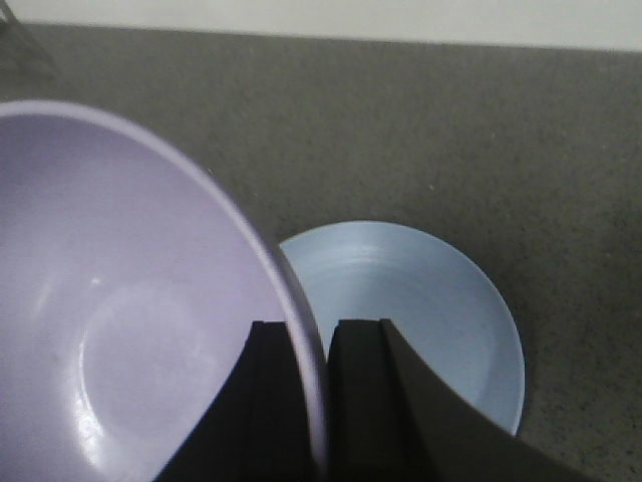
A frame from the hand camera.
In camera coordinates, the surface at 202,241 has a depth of 5.5 in.
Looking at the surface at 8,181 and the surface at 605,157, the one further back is the surface at 605,157.
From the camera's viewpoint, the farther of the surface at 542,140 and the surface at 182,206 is the surface at 542,140.
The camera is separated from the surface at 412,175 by 17.9 in.
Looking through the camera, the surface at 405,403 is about 3.1 in away.
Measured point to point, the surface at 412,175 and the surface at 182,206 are 13.4 in apart.
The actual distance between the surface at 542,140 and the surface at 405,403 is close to 16.7 in.
